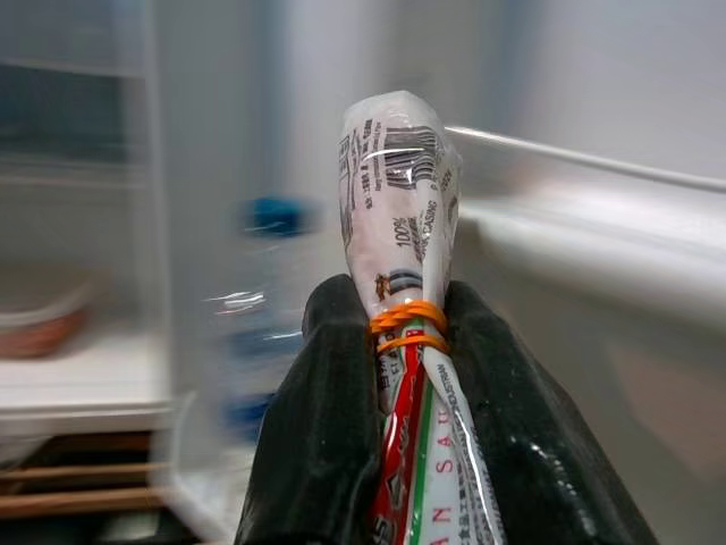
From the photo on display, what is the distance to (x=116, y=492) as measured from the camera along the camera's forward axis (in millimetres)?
397

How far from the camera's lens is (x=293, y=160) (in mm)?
265

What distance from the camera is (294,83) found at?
0.822 feet

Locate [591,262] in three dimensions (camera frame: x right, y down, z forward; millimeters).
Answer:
(68, -1, 133)

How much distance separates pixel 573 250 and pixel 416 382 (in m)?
0.092

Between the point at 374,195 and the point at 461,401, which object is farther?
the point at 374,195

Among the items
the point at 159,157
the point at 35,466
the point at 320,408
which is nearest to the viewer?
the point at 320,408

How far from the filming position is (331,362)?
0.064 m

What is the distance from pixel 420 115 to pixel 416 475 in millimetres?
72

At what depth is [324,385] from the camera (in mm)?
61

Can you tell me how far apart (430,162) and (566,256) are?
0.069 metres

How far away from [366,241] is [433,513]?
0.045m

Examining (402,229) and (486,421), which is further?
(402,229)

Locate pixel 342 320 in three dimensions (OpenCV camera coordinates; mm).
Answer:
(-3, 9, 72)

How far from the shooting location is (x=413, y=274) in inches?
3.08

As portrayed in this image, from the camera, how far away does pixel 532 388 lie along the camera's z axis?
0.061 meters

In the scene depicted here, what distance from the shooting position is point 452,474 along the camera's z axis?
0.062 meters

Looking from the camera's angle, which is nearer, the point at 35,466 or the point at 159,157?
the point at 159,157

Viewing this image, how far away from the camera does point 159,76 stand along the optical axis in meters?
0.228

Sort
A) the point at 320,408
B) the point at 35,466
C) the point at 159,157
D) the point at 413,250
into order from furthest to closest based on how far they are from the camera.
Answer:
1. the point at 35,466
2. the point at 159,157
3. the point at 413,250
4. the point at 320,408

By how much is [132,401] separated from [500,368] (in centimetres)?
44.8

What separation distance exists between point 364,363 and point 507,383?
20mm

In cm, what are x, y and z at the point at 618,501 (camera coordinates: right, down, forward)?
(3.1, 2.8, 5.5)
